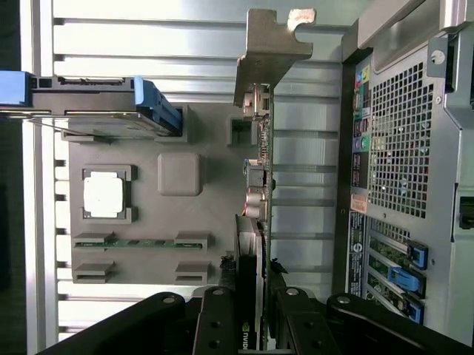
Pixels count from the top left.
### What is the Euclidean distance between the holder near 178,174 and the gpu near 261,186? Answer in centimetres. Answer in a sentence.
In the real scene, the holder near 178,174 and the gpu near 261,186 are separated by 7.0 cm, point to point.

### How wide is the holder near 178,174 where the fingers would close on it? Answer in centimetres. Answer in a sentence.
A gripper closing on the holder near 178,174 needs an opening of about 2.9 cm.

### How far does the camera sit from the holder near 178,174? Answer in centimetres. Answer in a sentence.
In this image, the depth of the holder near 178,174 is roughly 19.2 cm.

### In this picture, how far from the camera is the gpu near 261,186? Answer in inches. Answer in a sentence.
Measured from the camera, the gpu near 261,186 is 5.7 in away.

